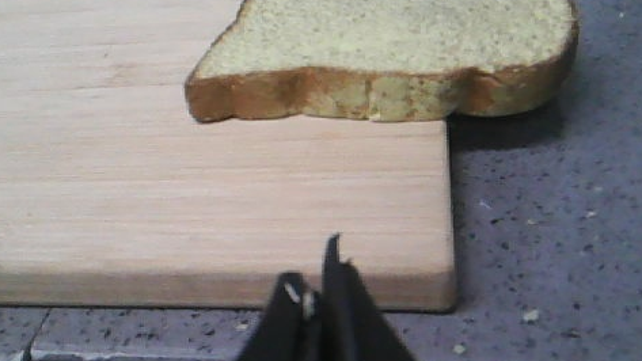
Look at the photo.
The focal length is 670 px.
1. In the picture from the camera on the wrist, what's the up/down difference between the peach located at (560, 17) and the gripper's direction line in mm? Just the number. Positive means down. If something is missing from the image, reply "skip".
skip
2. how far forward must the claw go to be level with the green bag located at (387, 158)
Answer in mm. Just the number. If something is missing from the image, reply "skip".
skip
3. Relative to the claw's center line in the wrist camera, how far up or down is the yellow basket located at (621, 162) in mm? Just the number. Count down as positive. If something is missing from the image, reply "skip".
skip
4. Is the separation between the bread located at (398, 37) and the tool tip below 200 mm? Yes or no? If something is missing from the image, reply "skip".
yes
